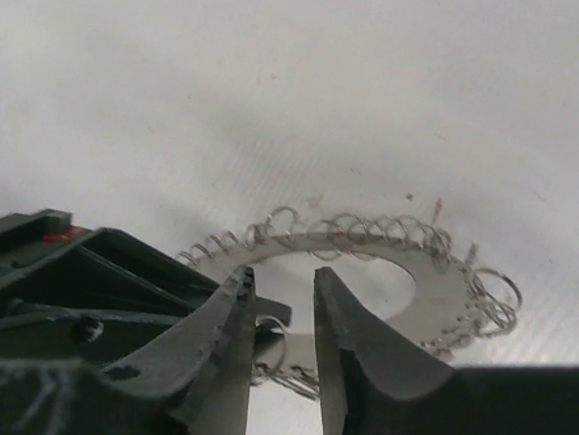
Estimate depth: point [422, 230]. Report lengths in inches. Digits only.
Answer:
10.8
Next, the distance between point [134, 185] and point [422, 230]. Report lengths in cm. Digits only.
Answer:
18.4
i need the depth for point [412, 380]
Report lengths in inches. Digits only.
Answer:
2.9
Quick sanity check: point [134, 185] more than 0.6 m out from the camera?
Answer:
No.
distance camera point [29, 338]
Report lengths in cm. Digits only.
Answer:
12.5
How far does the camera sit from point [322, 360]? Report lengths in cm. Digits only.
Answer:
12.5
